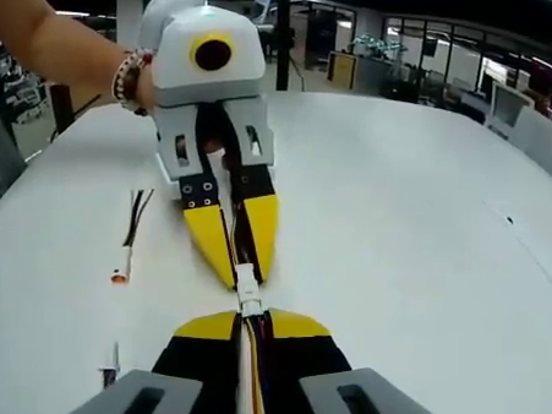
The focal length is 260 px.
> Which one is closer to the lens, point column 245, row 77 or point column 343, row 14, in this image?
Point column 245, row 77
> Say the depth of point column 315, row 380. Answer in inches.
2 in
> Range to point column 234, row 92? Answer in inches.
7 in
